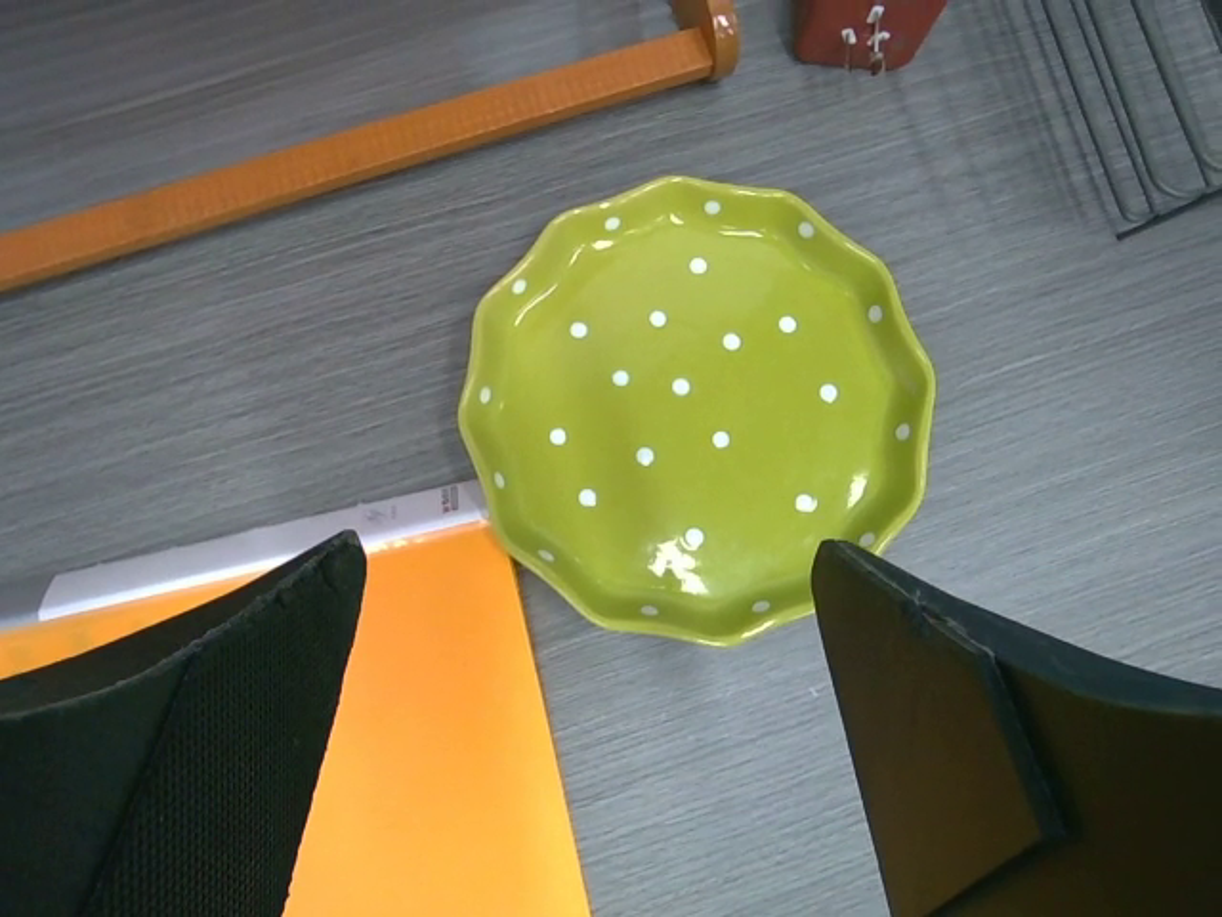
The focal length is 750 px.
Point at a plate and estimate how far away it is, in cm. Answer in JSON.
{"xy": [701, 402], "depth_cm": 32.2}
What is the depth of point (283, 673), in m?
0.11
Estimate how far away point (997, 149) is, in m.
0.35
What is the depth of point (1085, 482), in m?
0.33
